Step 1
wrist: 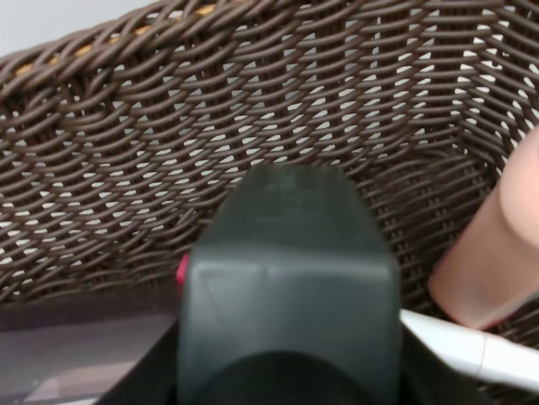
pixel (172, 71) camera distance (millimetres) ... 179
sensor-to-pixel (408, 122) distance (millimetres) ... 226
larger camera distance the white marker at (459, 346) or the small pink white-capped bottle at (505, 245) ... white marker
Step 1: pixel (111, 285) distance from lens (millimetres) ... 225
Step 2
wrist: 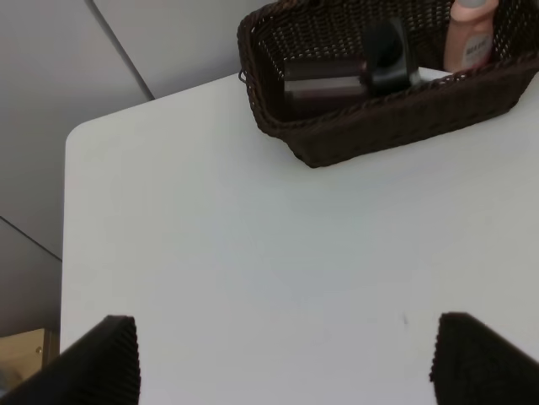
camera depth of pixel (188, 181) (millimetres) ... 597
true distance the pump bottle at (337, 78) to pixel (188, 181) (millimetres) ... 204
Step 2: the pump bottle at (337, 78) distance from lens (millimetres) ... 541
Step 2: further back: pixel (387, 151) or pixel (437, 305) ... pixel (387, 151)
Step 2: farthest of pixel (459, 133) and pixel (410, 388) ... pixel (459, 133)
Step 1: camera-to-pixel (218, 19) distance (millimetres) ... 170
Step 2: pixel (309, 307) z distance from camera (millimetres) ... 489
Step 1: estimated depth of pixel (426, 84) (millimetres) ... 216
